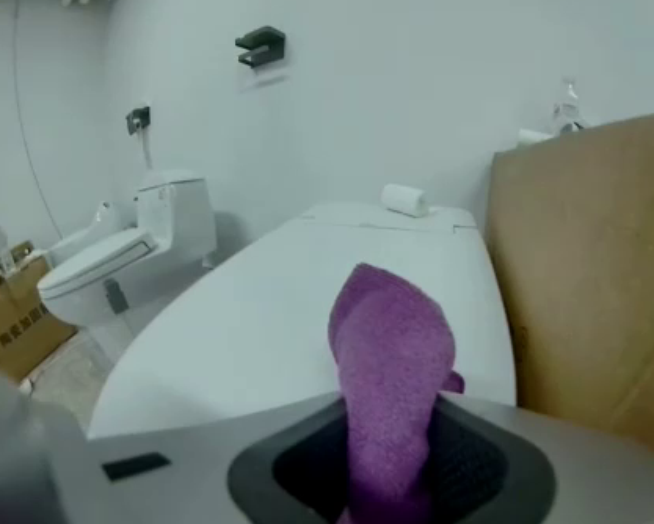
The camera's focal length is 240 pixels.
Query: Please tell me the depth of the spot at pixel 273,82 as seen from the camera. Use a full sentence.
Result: The spot at pixel 273,82 lies at roughly 80.7 cm from the camera.
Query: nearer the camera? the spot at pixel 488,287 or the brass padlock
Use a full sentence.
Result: I can't tell, because I don't see any brass padlock.
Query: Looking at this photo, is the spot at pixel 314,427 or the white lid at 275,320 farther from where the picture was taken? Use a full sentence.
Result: Of the spot at pixel 314,427 and the white lid at 275,320, the camera is farther from the white lid at 275,320.
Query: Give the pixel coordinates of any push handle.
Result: I can't see the push handle here.
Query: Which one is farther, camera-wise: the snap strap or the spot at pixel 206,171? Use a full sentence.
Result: I can't tell, because I don't see any snap strap.
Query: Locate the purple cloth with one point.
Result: 389,391
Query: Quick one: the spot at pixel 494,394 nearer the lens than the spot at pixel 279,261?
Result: yes
